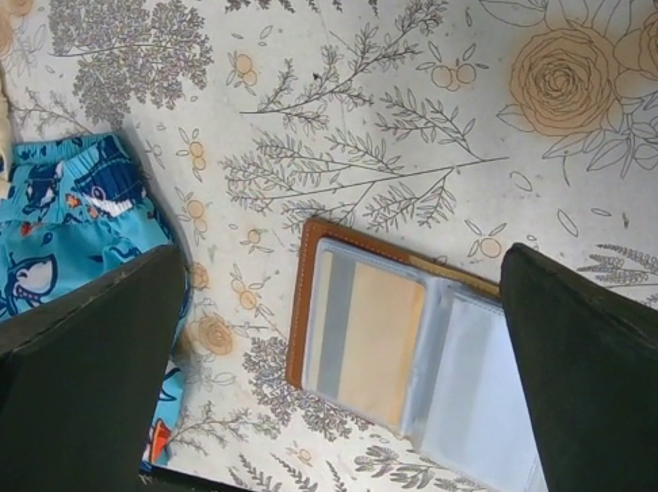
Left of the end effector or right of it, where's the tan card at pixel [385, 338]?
right
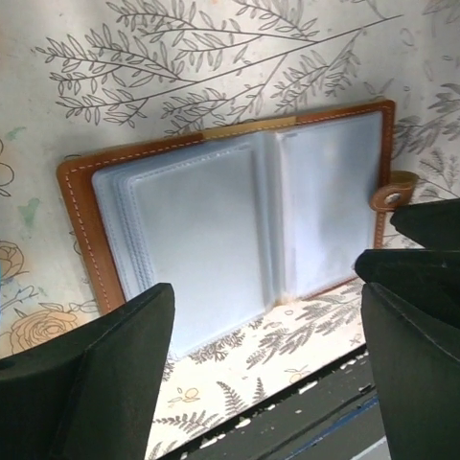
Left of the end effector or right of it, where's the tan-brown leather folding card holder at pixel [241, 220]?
left
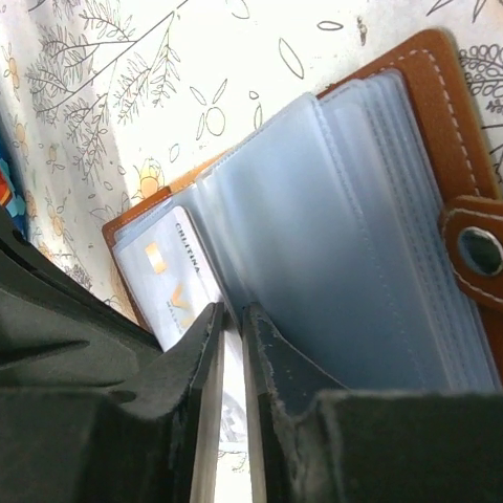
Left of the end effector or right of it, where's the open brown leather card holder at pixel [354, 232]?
right
